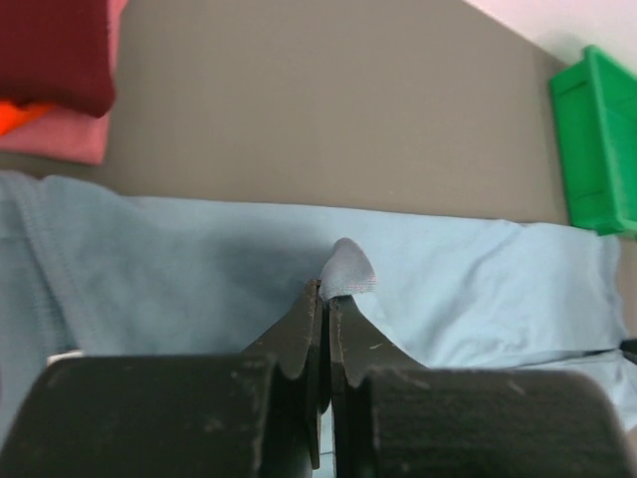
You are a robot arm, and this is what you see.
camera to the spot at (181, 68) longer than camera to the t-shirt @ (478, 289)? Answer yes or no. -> No
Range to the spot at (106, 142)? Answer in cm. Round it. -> That's 23 centimeters.
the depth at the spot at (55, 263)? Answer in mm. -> 183 millimeters, roughly.
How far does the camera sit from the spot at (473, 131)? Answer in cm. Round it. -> 43 centimeters.
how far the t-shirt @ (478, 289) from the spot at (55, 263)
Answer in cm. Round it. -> approx 34 centimeters
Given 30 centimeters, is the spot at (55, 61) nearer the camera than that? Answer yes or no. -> Yes
